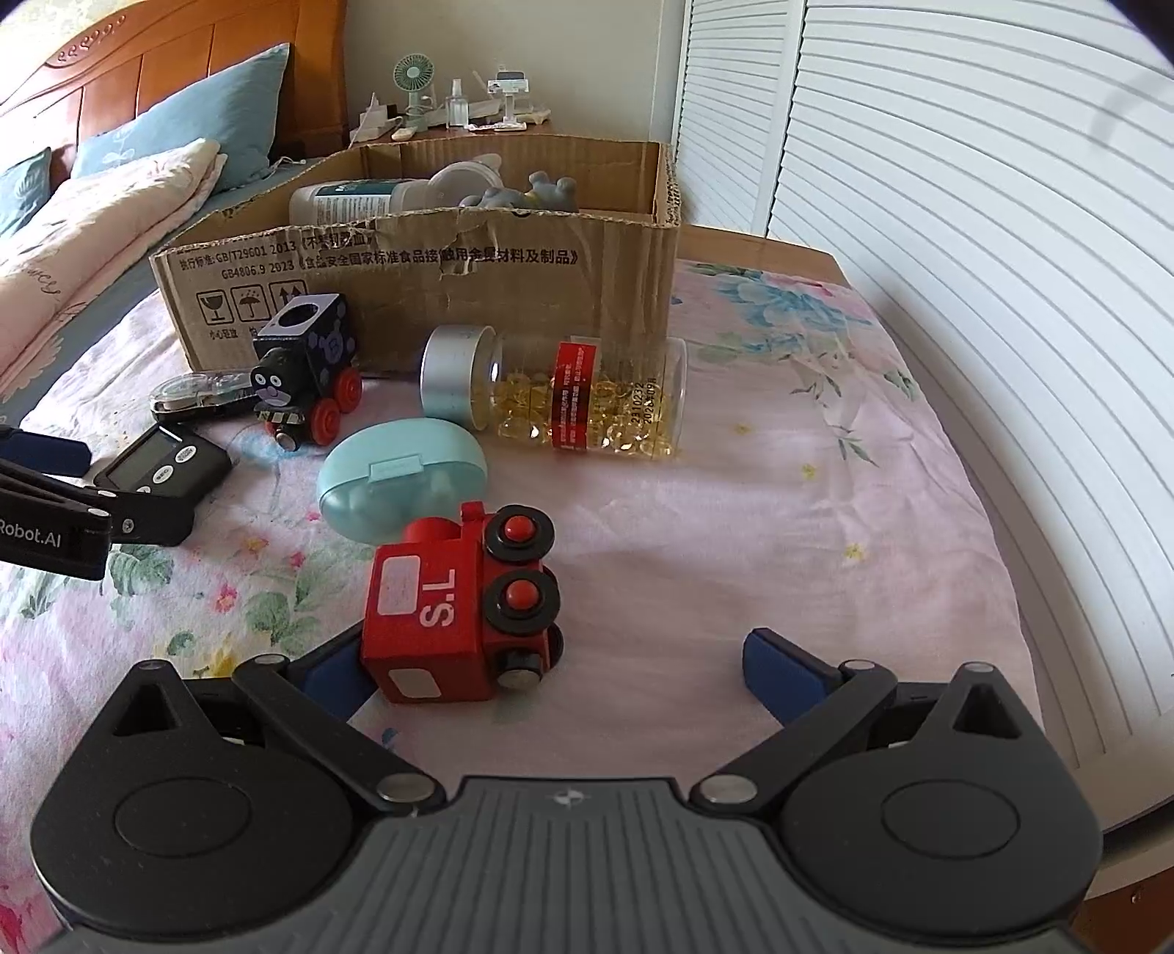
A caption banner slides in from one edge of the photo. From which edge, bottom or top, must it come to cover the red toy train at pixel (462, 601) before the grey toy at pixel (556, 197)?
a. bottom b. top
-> a
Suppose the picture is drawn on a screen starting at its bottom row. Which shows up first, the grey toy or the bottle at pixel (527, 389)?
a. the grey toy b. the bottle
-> b
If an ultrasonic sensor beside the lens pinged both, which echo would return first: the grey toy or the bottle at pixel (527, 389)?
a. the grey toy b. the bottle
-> b
